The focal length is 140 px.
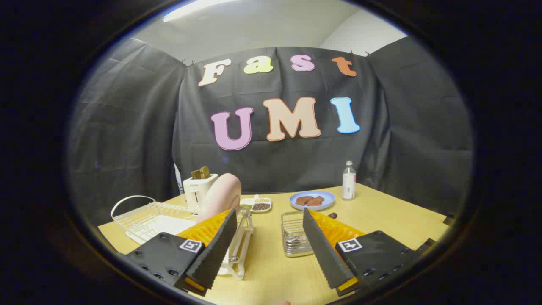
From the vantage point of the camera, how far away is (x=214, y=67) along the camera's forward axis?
2.844 feet

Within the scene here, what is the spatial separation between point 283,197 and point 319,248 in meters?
0.668

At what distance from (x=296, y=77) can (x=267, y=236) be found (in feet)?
3.707

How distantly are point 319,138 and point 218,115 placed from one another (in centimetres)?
73.1

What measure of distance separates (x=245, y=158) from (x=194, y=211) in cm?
53.0

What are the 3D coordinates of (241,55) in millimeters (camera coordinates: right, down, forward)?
(-288, -1042, 875)

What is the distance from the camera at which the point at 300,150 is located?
0.914 metres

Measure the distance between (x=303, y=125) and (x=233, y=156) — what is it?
20.97 inches

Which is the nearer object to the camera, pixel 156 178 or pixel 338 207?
pixel 338 207

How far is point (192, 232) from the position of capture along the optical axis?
3.18 inches

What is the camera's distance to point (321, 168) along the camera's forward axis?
2.980ft

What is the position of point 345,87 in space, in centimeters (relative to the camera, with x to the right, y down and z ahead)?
(58.4, -66.7, 88.4)

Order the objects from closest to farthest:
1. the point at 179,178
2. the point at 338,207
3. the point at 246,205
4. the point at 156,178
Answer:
1. the point at 338,207
2. the point at 246,205
3. the point at 156,178
4. the point at 179,178

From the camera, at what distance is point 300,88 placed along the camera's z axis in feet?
2.925

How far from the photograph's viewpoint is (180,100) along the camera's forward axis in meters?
0.818

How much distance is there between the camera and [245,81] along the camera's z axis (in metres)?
0.881

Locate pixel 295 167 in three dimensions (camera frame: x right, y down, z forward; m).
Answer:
(0.143, 0.076, 0.920)

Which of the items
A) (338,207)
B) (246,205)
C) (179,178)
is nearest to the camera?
(338,207)

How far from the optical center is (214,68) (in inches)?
34.14

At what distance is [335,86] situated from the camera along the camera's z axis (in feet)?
2.907

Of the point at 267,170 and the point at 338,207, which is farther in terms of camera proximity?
the point at 267,170

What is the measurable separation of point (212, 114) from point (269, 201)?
2.535 feet
